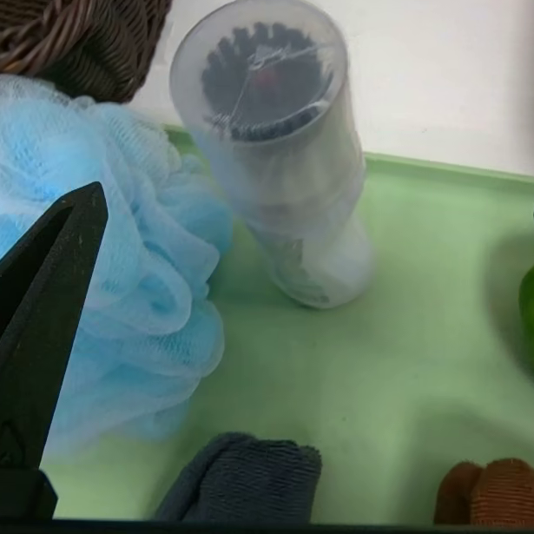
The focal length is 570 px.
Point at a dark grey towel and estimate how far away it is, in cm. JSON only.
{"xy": [248, 480], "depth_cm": 19.0}
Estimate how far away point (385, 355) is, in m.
0.247
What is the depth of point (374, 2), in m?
0.308
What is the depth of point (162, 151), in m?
0.216
